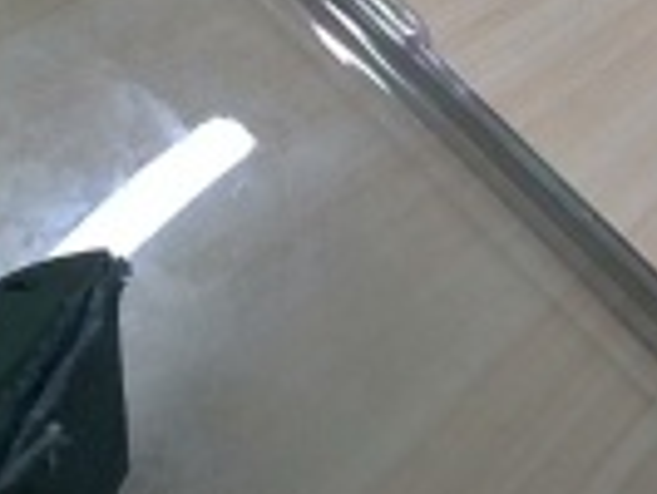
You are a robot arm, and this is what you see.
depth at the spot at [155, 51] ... 160 millimetres
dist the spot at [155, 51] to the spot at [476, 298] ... 60 millimetres
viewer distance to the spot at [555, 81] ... 190 millimetres
